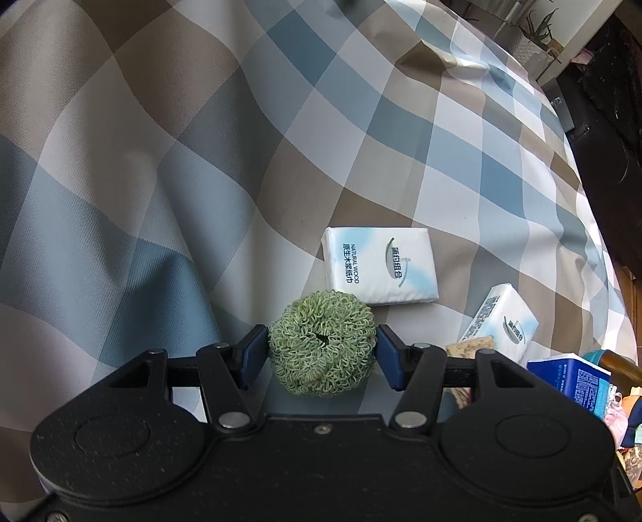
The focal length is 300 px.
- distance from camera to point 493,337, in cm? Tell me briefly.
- Looking through the camera, point 493,337 is about 18.2 cm away.
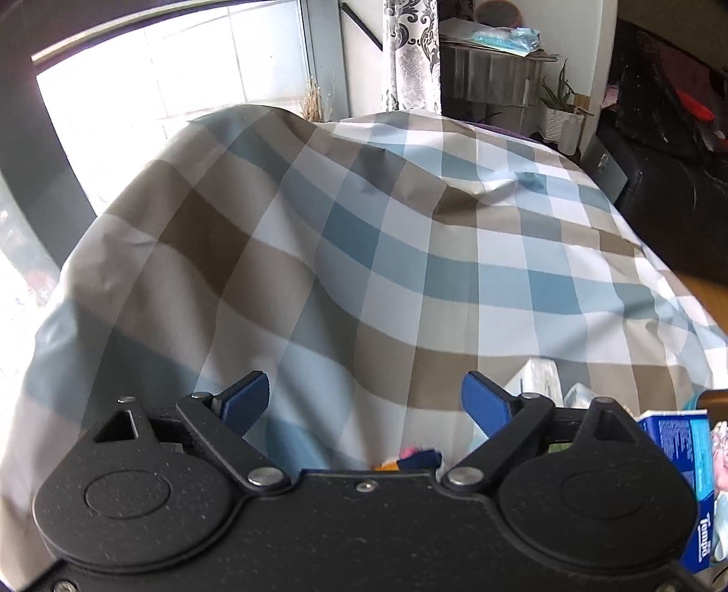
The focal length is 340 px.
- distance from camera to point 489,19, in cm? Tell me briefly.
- Looking through the camera, point 489,19 is about 70.5 cm away.
